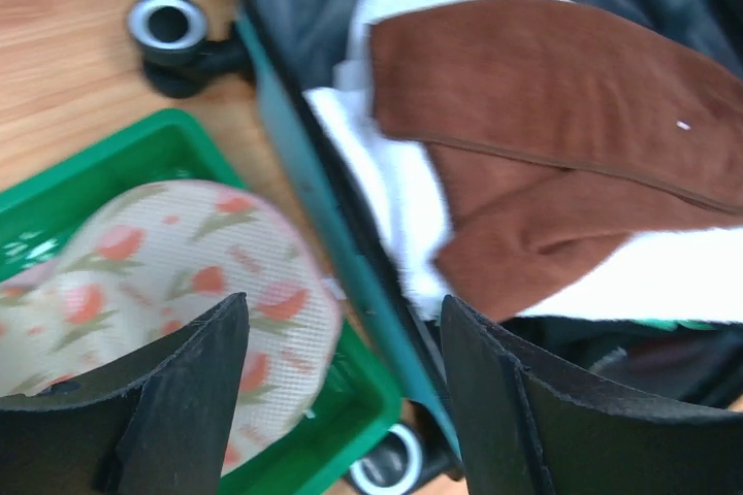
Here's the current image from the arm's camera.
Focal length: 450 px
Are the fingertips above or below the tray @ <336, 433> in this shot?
above
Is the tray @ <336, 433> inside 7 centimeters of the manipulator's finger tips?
no
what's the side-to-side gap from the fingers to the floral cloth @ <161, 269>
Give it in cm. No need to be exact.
9 centimeters left
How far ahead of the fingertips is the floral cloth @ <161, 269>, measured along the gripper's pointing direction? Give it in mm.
around 44 millimeters
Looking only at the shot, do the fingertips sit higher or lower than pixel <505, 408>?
higher
